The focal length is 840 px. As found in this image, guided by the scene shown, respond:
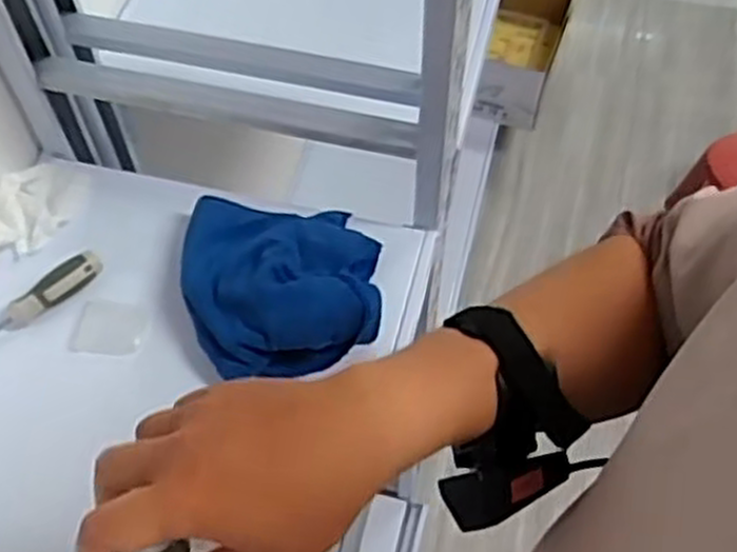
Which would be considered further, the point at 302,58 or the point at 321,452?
the point at 302,58

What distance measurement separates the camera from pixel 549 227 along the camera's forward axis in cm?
219.6

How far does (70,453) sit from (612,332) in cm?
47.2

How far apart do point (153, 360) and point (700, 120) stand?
75.18 inches

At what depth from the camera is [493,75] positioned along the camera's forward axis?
6.210 ft

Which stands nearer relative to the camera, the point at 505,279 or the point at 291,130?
the point at 291,130

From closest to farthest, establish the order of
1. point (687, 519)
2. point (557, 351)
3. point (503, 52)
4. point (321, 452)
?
point (687, 519) → point (321, 452) → point (557, 351) → point (503, 52)

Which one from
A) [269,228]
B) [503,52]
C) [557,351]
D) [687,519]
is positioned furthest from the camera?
[503,52]

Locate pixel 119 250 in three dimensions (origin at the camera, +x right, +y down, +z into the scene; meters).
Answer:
(-0.231, -0.024, 0.788)

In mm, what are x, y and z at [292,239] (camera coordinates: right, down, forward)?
(-65, -31, 726)

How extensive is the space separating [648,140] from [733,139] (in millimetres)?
407

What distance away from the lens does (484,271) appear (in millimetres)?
2170

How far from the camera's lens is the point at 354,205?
3.390 ft

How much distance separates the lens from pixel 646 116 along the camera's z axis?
88.31 inches

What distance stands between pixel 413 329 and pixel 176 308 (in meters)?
0.22

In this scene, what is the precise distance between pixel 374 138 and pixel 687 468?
1.585 feet

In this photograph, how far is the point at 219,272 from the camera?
71.7cm

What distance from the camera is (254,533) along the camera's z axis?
1.216ft

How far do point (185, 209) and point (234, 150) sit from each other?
8.56 inches

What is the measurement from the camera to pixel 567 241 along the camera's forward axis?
2193mm

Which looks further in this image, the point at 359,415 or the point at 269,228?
the point at 269,228

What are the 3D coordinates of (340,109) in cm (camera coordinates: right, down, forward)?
(-2.6, -15.1, 76.2)

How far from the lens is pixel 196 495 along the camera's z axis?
0.37m
